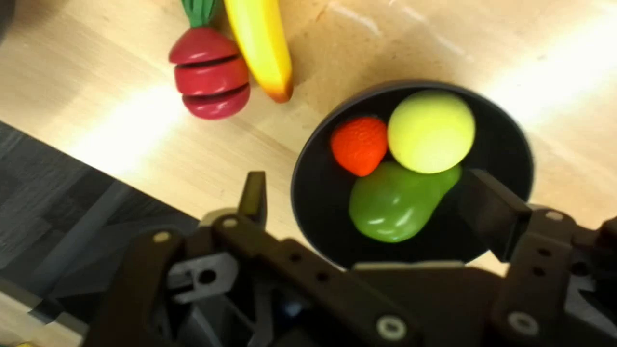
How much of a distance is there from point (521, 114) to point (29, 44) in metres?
0.406

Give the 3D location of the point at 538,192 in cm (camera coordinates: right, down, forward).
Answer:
(20.3, 1.5, 31.5)

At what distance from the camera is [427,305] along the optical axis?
0.081 meters

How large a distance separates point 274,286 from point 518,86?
0.890 ft

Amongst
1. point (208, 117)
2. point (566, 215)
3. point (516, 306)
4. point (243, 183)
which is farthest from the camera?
point (243, 183)

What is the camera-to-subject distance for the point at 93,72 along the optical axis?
0.978ft

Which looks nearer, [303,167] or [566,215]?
[566,215]

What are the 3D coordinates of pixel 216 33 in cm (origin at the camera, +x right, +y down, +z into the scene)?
(-6.4, -9.7, 24.2)

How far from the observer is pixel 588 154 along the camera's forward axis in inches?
11.62

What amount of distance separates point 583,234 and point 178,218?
131.4 centimetres

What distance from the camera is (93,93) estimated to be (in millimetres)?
307

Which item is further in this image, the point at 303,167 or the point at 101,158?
the point at 101,158

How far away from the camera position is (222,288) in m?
0.109

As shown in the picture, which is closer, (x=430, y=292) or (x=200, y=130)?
(x=430, y=292)

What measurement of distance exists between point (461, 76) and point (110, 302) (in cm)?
27.5

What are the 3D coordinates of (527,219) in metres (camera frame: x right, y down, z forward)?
(0.073, 0.015, 0.119)

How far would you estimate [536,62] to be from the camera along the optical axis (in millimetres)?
266

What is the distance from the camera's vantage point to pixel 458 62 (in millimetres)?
270

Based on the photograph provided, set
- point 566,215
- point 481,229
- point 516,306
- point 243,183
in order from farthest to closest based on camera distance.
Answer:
point 243,183 → point 481,229 → point 566,215 → point 516,306

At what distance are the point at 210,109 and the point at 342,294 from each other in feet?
0.670

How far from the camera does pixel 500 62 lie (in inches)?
10.55

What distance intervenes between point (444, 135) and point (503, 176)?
0.070 m

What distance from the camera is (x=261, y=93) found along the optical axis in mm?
293
